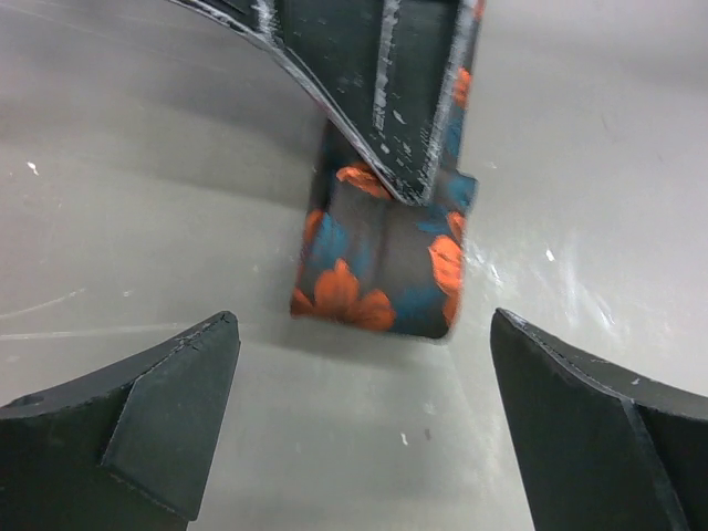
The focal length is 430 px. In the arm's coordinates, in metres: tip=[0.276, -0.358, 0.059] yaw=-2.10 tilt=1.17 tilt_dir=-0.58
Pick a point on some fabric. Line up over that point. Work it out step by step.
Fabric: pixel (382, 260)
Going straight down, the gripper lands at: (361, 323)
Offset right in the picture ≈ 0.006 m
Offset up in the picture ≈ 0.021 m
Picture right, in the arm's axes = (cos(yaw), sin(yaw)) = (cos(-2.10), sin(-2.10)) = (-0.505, -0.863)
Picture up, in the arm's axes = (-sin(yaw), cos(yaw)) = (0.863, -0.505)
Move = offset right · picture right + offset up · picture up = 0.006 · (-0.505, -0.863) + 0.021 · (0.863, -0.505) = (0.015, -0.016) m
Target = tip + move = (0.276, -0.358) + (0.015, -0.016) = (0.291, -0.374) m
Distance to move = √(0.015² + (-0.016)²) = 0.022 m
Lined up before moving (within 0.02 m)? 0.022 ≥ 0.02, so no
